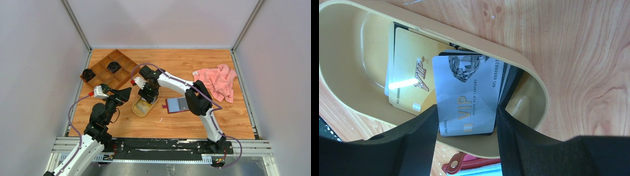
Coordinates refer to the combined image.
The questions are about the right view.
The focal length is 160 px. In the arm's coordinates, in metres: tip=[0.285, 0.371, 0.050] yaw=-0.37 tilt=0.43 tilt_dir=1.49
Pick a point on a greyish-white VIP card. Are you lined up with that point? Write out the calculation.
Greyish-white VIP card: at (466, 95)
Where the gripper would land: (466, 107)
Gap right in the picture ≈ 0.002 m
Gap up in the picture ≈ 0.020 m
Picture right, in the arm's axes = (cos(yaw), sin(yaw)) = (cos(-0.37), sin(-0.37)) = (0.932, -0.362)
Picture up, in the arm's axes = (-sin(yaw), cos(yaw)) = (0.362, 0.932)
Move = gap right * picture right + gap up * picture up = 0.002 * (0.932, -0.362) + 0.020 * (0.362, 0.932) = (0.009, 0.018) m
Goal = tip + move = (0.285, 0.371) + (0.009, 0.018) = (0.294, 0.389) m
Distance to move = sqrt(0.009^2 + 0.018^2) = 0.02012 m
Lined up (within 0.02 m)? 0.02012 >= 0.02, so no
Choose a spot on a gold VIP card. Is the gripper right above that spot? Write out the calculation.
Gold VIP card: at (411, 69)
Where the gripper would land: (466, 107)
Gap right in the picture ≈ -0.052 m
Gap up in the picture ≈ 0.034 m
Picture right, in the arm's axes = (cos(yaw), sin(yaw)) = (cos(-0.37), sin(-0.37)) = (0.932, -0.362)
Picture up, in the arm's axes = (-sin(yaw), cos(yaw)) = (0.362, 0.932)
Move = gap right * picture right + gap up * picture up = -0.052 * (0.932, -0.362) + 0.034 * (0.362, 0.932) = (-0.036, 0.051) m
Goal = tip + move = (0.285, 0.371) + (-0.036, 0.051) = (0.249, 0.422) m
Distance to move = sqrt((-0.036)^2 + 0.051^2) = 0.062 m
Lined up (within 0.02 m)? 0.062 >= 0.02, so no
